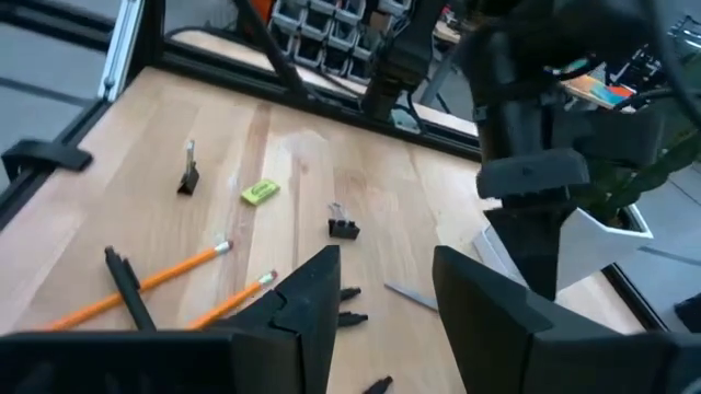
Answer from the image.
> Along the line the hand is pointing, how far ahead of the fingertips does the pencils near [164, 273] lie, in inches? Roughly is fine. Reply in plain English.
I'd say 6 inches.
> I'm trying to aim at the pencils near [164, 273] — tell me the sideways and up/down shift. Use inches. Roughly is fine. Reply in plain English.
6 inches to the left and 4 inches down, roughly.
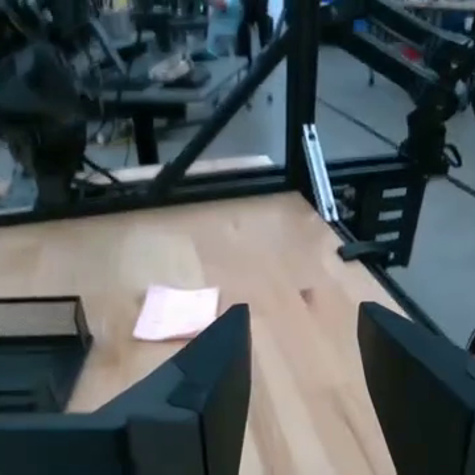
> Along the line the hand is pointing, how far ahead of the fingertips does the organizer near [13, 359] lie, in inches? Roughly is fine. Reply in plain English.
I'd say 9 inches.
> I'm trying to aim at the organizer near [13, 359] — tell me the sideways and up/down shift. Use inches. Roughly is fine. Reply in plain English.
9 inches to the left and 7 inches down, roughly.
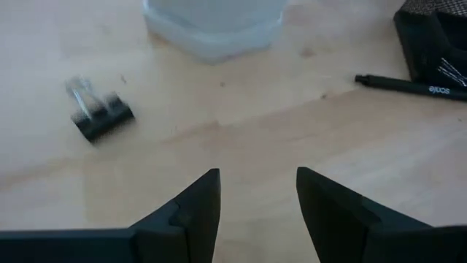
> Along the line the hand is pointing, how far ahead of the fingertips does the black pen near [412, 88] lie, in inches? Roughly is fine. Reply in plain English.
I'd say 4 inches.
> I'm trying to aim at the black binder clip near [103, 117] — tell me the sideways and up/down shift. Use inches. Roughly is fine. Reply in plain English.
4 inches to the left and 1 inch up, roughly.
